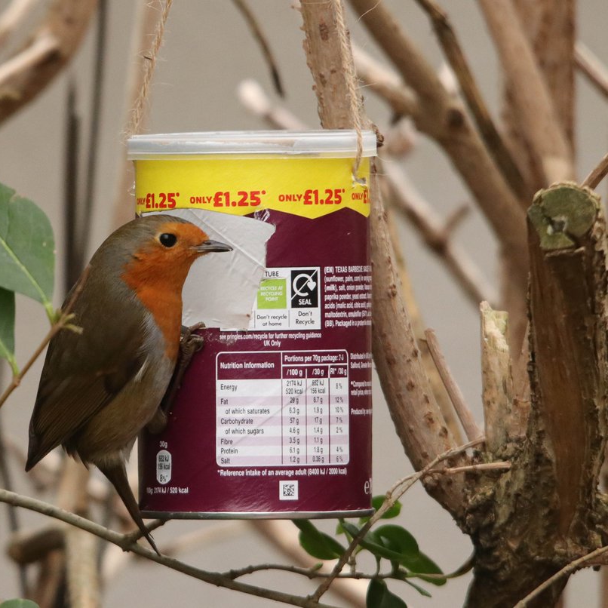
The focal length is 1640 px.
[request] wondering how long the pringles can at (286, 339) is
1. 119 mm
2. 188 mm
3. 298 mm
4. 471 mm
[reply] 1.
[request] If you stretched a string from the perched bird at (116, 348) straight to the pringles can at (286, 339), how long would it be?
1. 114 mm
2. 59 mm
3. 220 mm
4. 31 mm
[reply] 2.
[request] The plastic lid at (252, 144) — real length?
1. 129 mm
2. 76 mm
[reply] 2.
